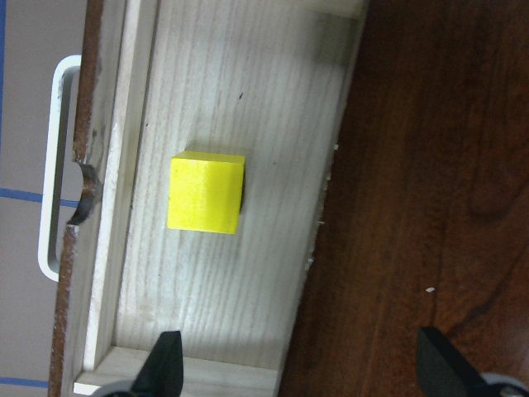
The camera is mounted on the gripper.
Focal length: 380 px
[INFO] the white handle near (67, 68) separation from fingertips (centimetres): 22.7
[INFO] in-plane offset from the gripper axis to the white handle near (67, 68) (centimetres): 14.7 left and 13.4 up
